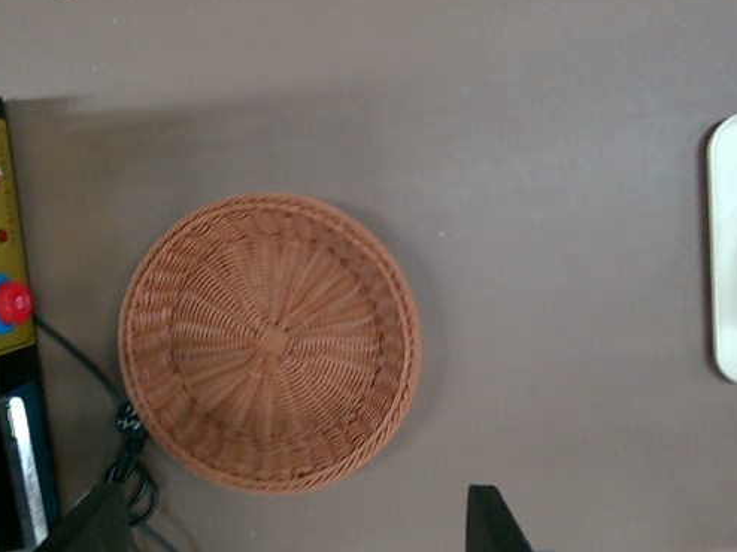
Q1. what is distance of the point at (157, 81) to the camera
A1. 58.8 cm

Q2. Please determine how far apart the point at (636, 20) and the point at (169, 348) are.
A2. 56.2 cm

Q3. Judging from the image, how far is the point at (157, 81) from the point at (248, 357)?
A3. 29.5 cm

